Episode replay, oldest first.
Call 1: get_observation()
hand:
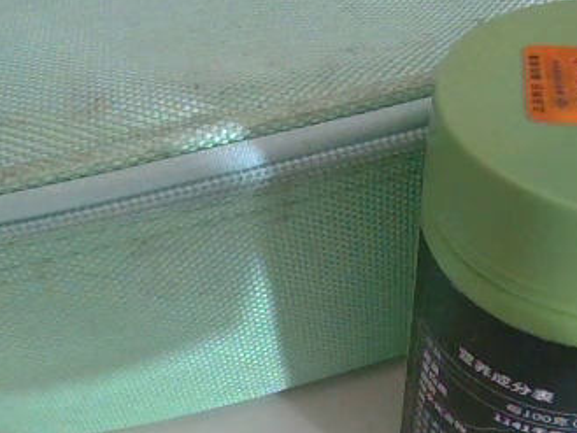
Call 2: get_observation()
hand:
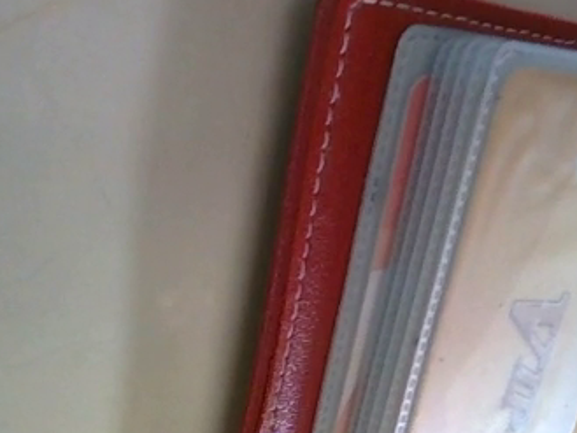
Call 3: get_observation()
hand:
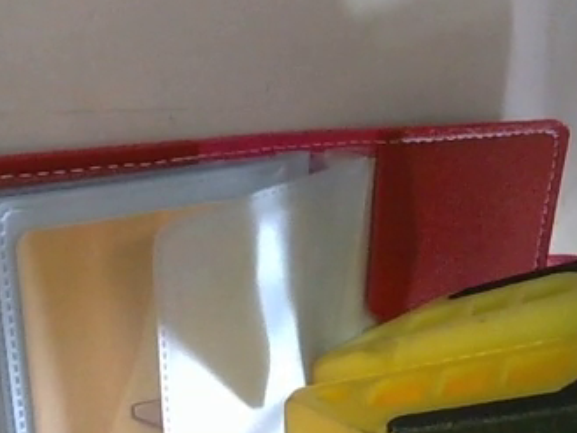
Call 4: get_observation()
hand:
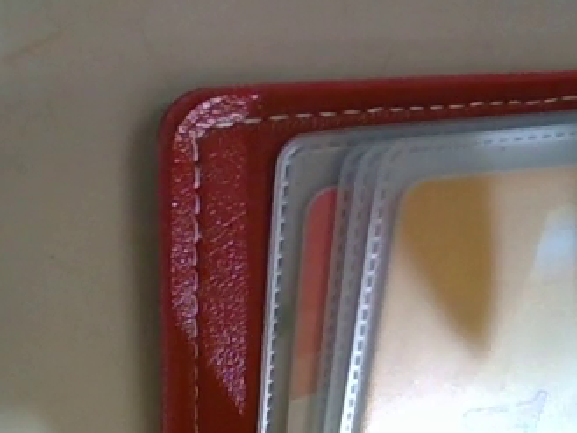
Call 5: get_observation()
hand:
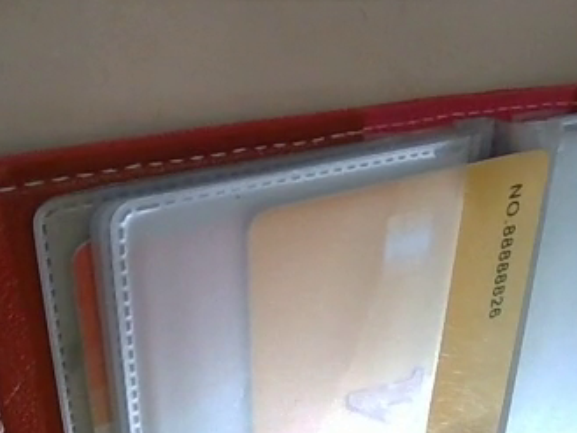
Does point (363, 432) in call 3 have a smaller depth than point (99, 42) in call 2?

nope

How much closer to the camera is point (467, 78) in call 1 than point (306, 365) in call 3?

5.5 centimetres

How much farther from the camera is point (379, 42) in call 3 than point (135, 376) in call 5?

5.9 centimetres

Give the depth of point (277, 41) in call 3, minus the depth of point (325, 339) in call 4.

5.2 centimetres

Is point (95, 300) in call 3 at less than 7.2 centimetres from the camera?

nope

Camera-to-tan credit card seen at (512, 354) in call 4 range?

about 9.8 centimetres

